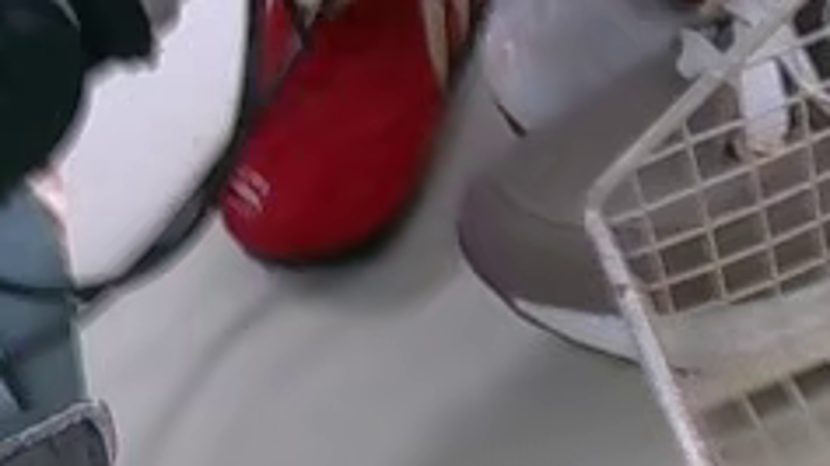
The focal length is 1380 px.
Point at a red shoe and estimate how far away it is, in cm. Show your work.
Location: (337, 159)
Edge pixels: (260, 53), (444, 121)
Size in the image = √((444 - 260)² + (121 - 53)²) = 196 px
Physical size ≈ 6.4 cm
Distance = focal length × physical size / size in the image = 1380 × 6.4 / 196 = 45.1 cm
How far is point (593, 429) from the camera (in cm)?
39.6
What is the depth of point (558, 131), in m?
0.398
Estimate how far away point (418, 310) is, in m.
0.447
